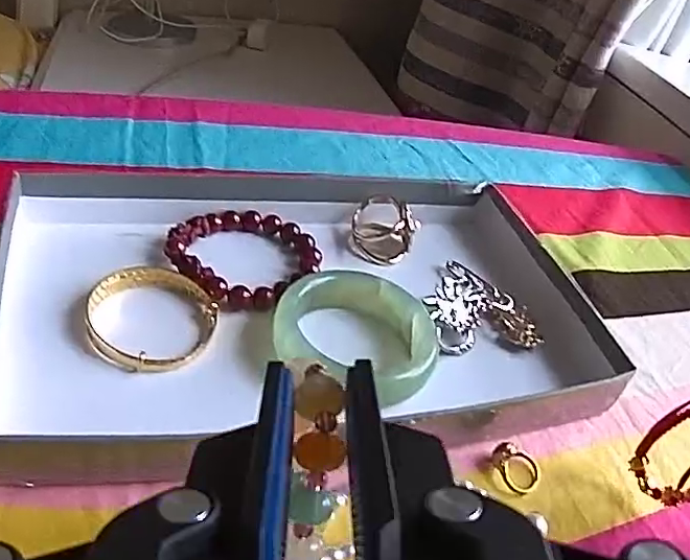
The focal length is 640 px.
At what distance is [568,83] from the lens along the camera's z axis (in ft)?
2.42

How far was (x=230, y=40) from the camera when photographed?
1.00 meters

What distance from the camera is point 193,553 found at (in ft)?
0.24

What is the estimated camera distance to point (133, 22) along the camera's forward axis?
37.72 inches

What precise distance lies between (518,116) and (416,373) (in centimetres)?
72.6

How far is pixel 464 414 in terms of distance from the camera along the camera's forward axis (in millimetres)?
257

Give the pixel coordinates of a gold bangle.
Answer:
[152,332]

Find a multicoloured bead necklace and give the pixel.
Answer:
(319, 449)

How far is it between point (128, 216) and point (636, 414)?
29.7cm

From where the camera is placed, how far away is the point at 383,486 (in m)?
0.09

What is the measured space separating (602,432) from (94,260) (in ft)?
0.90

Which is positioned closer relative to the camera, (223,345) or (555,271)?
(223,345)

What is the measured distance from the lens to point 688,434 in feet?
1.03

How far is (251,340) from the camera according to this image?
29.9cm

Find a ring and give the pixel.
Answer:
(384, 230)

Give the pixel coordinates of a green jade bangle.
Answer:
(355, 334)

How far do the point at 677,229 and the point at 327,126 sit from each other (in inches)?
12.45

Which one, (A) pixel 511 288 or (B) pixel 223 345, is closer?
(B) pixel 223 345

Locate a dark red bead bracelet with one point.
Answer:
(243,256)

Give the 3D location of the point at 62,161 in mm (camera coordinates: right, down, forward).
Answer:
(-181, -74, 380)

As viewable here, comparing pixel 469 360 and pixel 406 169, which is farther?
pixel 406 169

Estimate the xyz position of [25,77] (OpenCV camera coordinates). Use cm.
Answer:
(-44.6, -27.6, 78.8)
